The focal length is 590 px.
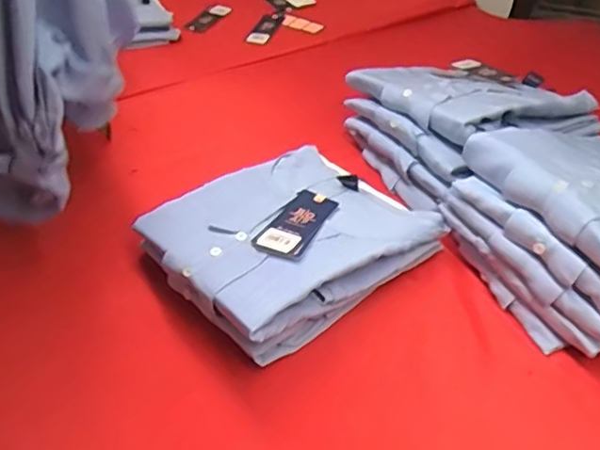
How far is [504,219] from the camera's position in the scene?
1.878 feet

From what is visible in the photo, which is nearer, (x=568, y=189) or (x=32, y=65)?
(x=32, y=65)

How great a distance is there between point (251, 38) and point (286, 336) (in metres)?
0.703

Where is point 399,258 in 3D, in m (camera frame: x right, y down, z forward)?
(0.102, 0.034, 0.605)

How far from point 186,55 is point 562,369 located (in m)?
0.767

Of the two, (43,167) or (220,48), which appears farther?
(220,48)

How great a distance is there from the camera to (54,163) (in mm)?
517

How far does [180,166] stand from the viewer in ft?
2.675

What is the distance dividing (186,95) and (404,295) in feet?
1.701

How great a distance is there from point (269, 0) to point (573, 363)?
3.090ft

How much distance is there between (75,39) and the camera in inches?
18.23

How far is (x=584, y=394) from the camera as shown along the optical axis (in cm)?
55.3

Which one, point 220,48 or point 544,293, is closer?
point 544,293

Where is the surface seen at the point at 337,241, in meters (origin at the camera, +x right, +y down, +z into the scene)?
(0.037, 0.016, 0.586)

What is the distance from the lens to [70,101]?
0.502 meters

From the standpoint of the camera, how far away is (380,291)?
0.621 meters

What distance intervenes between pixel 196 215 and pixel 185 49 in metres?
0.523

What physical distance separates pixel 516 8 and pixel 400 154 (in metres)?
0.763

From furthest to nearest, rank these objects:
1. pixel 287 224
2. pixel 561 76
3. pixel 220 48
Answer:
1. pixel 220 48
2. pixel 561 76
3. pixel 287 224

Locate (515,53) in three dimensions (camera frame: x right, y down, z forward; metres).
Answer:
(0.358, -0.285, 0.982)

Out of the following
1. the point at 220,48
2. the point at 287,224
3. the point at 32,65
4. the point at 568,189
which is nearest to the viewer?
the point at 32,65

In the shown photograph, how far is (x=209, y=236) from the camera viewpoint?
590mm

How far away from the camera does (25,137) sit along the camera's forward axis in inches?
18.96
